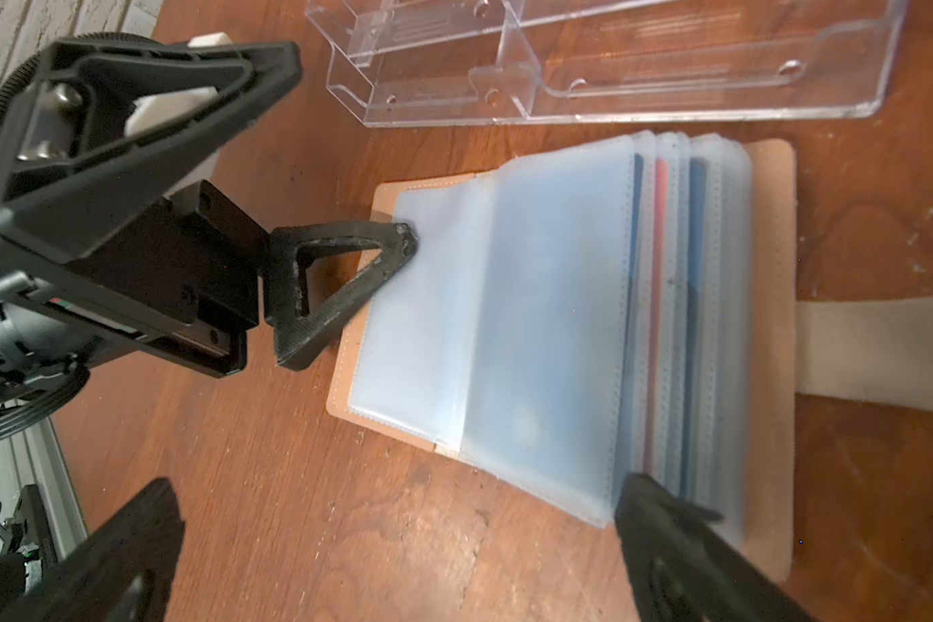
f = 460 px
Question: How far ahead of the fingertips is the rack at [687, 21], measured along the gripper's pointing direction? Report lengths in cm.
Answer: The rack at [687, 21]: 9.9 cm.

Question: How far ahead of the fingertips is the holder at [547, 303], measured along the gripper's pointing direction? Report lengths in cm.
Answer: The holder at [547, 303]: 4.9 cm.

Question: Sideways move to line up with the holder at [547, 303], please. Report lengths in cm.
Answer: About 4.1 cm right, I think.

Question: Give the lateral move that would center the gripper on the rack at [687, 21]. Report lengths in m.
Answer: For the rack at [687, 21]: 0.091 m right.

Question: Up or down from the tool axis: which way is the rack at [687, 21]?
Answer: Shift up.

